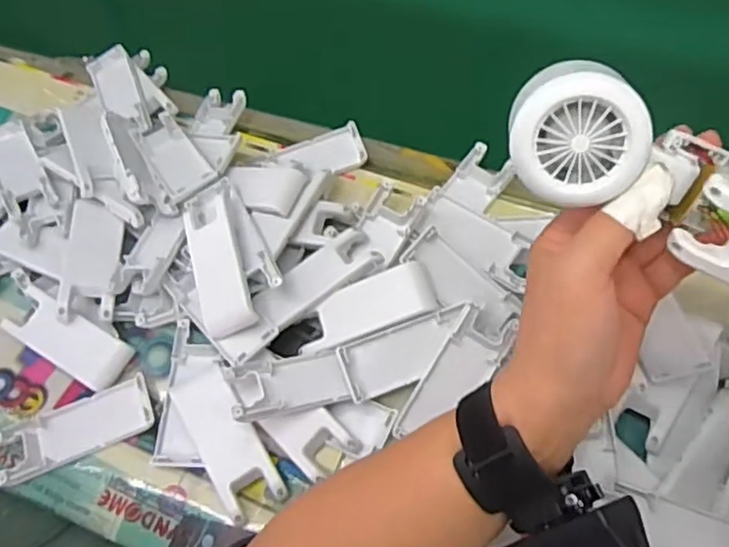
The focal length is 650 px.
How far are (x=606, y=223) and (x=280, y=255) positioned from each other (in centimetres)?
27.0

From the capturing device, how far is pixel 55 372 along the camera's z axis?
475 mm

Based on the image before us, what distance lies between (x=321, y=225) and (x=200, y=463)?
19.1 centimetres

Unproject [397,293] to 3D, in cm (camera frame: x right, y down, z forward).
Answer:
(2.3, 1.3, 45.2)

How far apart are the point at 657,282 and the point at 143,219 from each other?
374 millimetres

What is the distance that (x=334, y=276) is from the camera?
1.520 feet

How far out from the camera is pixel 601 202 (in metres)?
0.279

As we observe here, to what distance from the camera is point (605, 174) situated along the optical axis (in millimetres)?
273

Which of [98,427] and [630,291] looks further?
[98,427]

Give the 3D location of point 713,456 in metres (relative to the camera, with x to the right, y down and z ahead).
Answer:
(0.212, 0.110, 0.395)

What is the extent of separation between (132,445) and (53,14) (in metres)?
1.410

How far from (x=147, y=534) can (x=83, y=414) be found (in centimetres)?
9.7

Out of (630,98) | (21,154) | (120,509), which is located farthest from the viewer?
(21,154)

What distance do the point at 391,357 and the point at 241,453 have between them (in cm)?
11.6

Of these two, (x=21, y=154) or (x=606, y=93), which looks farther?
(x=21, y=154)

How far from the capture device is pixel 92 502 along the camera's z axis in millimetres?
428

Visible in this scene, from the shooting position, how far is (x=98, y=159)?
0.517 m

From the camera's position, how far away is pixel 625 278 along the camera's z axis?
0.323 meters

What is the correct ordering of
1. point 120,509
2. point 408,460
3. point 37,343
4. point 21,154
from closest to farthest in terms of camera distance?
point 408,460 < point 120,509 < point 37,343 < point 21,154

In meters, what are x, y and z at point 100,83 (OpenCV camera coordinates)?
(-0.240, -0.174, 0.584)

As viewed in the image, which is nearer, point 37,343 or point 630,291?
point 630,291

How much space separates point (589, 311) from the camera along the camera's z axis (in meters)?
0.276

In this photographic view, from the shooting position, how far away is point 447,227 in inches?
19.18
